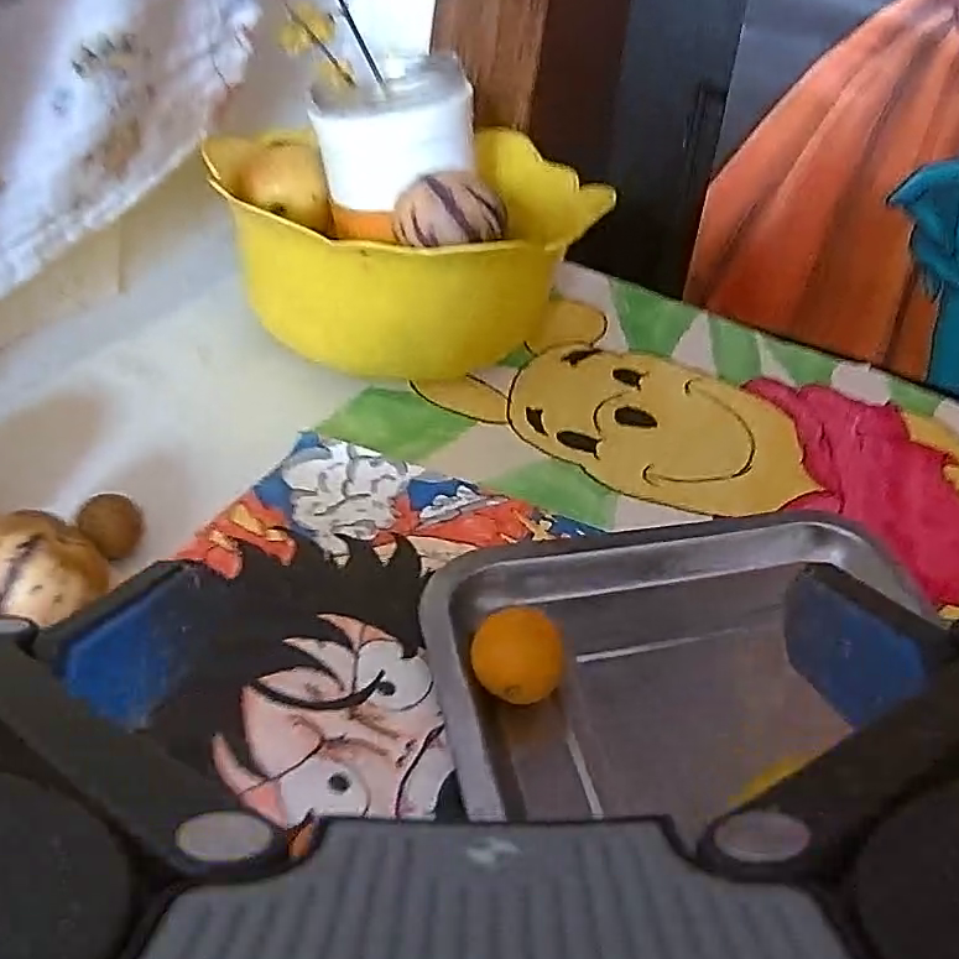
> Estimate the width of the yellow fruit at pixel (516, 647): is it above 8 cm?
No
> Pretend the robot grabs the yellow bowl at pixel (358, 307) and brings it to the yellow fruit at pixel (516, 647). Does the gripper carry it left or right in the frame?
Right
> For the metal tray at pixel (681, 698) to end up at the yellow bowl at pixel (358, 307), does it shift right or left?
Left
> Compared to the yellow fruit at pixel (516, 647), which way vertically is the yellow bowl at pixel (358, 307) in the image, down or up?
Up
